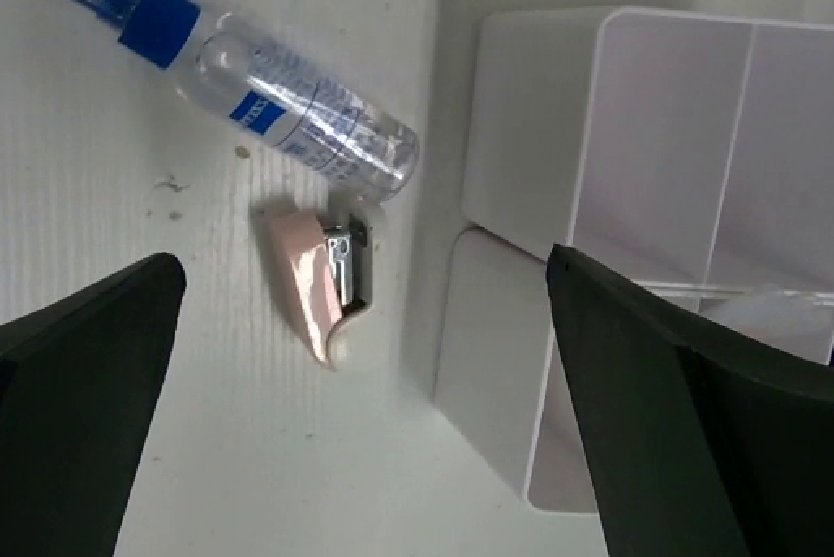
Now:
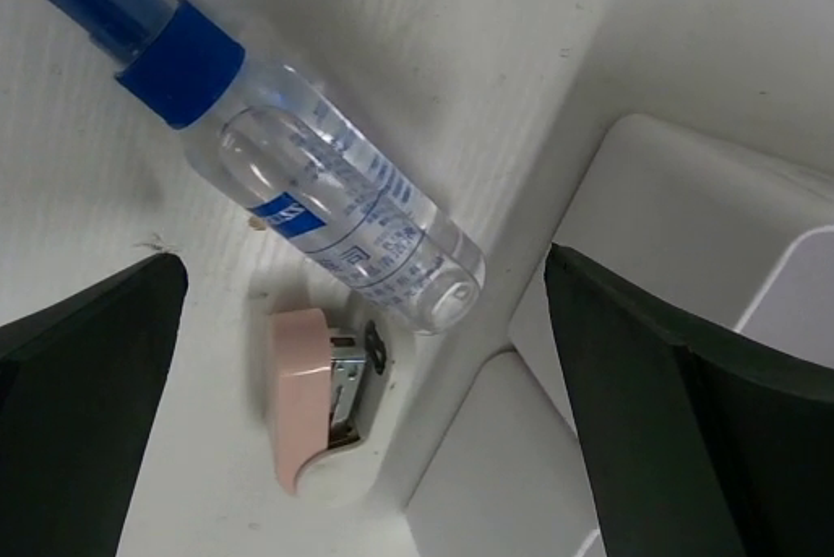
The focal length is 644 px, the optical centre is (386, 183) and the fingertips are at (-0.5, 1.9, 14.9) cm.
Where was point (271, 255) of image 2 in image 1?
[259, 178]
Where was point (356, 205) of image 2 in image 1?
[303, 94]
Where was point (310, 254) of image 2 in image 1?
[282, 144]
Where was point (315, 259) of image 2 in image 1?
[286, 148]
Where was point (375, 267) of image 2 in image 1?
[331, 139]
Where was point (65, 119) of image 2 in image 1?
[89, 100]
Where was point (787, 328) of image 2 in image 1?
[641, 111]
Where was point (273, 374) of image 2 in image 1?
[285, 271]
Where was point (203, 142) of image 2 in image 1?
[186, 73]
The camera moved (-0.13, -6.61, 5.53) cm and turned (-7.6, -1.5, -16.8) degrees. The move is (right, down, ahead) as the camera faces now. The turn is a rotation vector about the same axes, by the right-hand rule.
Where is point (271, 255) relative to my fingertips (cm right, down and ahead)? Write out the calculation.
In image 1: (259, 178)
Lens distortion: small
With the camera's turn undone = (259, 178) rotated by (7.6, 1.5, 16.8) degrees = (294, 59)
Disparity in y = 59 − 255 = -196 px
Pixels from centre = 59 − 183 = -124 px
Depth = (focal length × move down − pixels from centre × move ahead) / disparity = (644 × (-6.61) − (-124) × 5.53) / (-196) = (-4256.84 − (-685.72)) / (-196) = -3571.12 / (-196) = 18.2 cm
Right of the camera = (x − centre x) × depth / focal length = (271 − 386) × 18.2 / 644 = -3.2 cm
Down from the camera = (y − centre y) × depth / focal length = (255 − 183) × 18.2 / 644 = 2.0 cm
Offset = (right, down, depth) − fingertips = (-3.2, 2.0, 18.2) − (-0.5, 1.9, 14.9) = (-2.7, 0.1, 3.3) cm
Would the fingertips close on that exact spot? no
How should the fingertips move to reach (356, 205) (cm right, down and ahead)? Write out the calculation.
In image 1: (303, 94)
Lens distortion: small
With the camera's turn undone = (303, 94) rotated by (7.6, 1.5, 16.8) degrees = (360, -12)
Disparity in y = -12 − 205 = -217 px
Pixels from centre = -12 − 183 = -195 px
Depth = (focal length × move down − pixels from centre × move ahead) / disparity = (644 × (-6.61) − (-195) × 5.53) / (-217) = (-4256.84 − (-1078.35)) / (-217) = -3178.49 / (-217) = 14.6 cm
Right of the camera = (x − centre x) × depth / focal length = (356 − 386) × 14.6 / 644 = -0.7 cm
Down from the camera = (y − centre y) × depth / focal length = (205 − 183) × 14.6 / 644 = 0.5 cm
Offset = (right, down, depth) − fingertips = (-0.7, 0.5, 14.6) − (-0.5, 1.9, 14.9) = (-0.2, -1.4, -0.3) cm
Would the fingertips close on that exact spot? maybe
